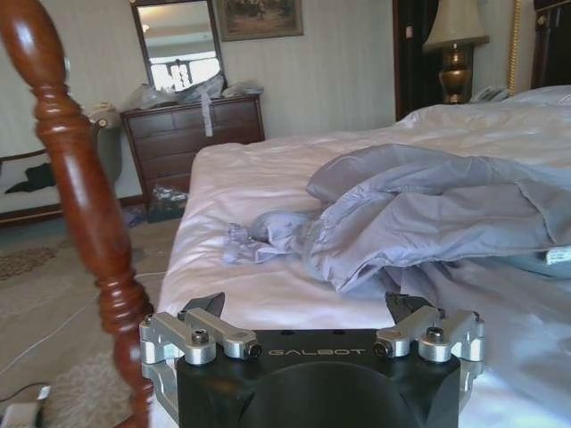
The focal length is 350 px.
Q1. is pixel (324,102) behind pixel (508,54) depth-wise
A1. yes

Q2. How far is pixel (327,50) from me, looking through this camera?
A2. about 11.8 ft

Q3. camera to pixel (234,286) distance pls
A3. about 1.3 ft

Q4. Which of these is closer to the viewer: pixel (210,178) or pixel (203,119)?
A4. pixel (210,178)

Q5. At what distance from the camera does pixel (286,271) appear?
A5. about 1.3 ft

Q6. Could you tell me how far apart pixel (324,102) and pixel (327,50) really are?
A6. about 1.7 ft

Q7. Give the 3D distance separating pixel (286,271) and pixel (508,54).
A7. about 9.0 ft

